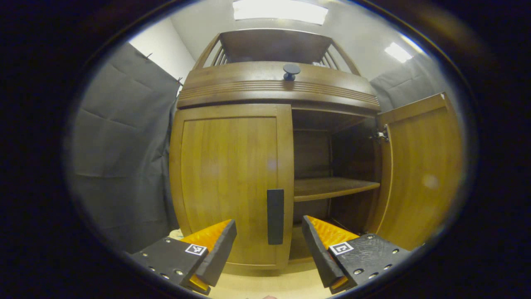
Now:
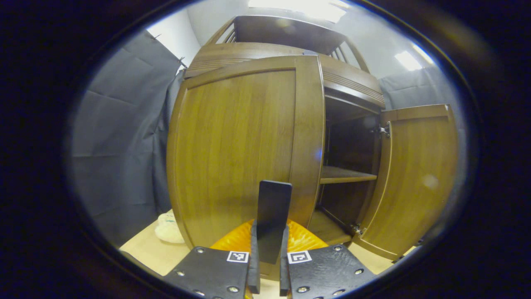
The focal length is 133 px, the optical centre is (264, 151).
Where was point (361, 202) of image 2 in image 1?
[367, 211]
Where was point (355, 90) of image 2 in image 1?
[346, 97]
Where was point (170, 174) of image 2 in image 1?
[175, 198]
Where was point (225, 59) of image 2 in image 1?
[212, 85]
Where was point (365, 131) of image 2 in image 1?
[364, 137]
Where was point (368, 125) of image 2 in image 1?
[365, 131]
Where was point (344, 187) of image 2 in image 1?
[350, 197]
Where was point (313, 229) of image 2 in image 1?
hidden
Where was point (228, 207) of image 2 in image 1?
hidden
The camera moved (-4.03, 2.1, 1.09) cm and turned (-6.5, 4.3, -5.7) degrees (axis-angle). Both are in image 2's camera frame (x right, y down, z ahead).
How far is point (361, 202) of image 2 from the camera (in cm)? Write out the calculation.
In image 1: (367, 211)
Lens distortion: too large to triangulate
Depth by eye ~ 35.9 cm
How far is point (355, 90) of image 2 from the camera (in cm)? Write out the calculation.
In image 1: (346, 97)
Lens distortion: too large to triangulate
Depth by eye ~ 28.9 cm
